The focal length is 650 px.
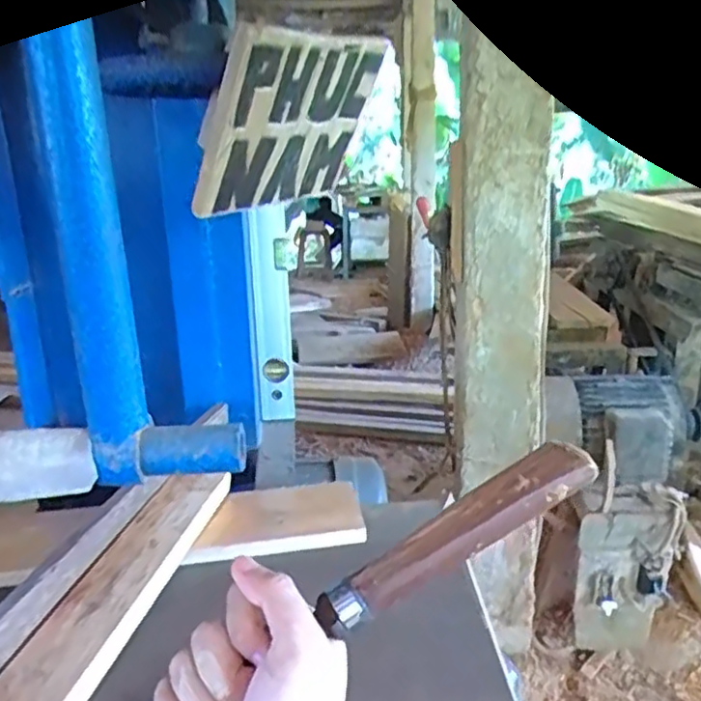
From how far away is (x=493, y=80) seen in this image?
0.954 meters

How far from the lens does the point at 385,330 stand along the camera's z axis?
289.0 cm

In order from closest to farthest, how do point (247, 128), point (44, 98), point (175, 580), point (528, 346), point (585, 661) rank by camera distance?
point (44, 98) → point (247, 128) → point (175, 580) → point (528, 346) → point (585, 661)

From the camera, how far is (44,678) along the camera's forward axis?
0.463 m

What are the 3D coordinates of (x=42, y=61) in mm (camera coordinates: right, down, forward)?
(-134, -126, 283)

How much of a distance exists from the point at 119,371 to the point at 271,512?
398 millimetres

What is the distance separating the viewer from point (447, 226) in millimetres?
1092

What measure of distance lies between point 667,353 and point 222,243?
3.665 ft

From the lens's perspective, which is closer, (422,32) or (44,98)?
(44,98)

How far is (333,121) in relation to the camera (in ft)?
1.806

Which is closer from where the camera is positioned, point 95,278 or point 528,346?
point 95,278

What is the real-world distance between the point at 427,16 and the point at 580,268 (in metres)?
1.341

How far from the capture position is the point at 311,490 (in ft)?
2.331

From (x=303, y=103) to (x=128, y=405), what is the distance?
0.289m

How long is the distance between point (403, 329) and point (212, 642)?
2619 millimetres

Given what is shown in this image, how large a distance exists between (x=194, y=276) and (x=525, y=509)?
55.9 cm

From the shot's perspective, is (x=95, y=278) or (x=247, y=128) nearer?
(x=95, y=278)

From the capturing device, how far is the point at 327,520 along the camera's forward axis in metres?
0.665

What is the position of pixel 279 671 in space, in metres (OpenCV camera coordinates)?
(-0.034, 0.152, 0.308)

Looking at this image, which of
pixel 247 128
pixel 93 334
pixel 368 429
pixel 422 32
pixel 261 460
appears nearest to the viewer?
pixel 93 334

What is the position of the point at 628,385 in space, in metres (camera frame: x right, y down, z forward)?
(0.561, 0.071, 1.311)

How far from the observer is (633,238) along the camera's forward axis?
194.2cm

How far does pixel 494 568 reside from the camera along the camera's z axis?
4.072 ft
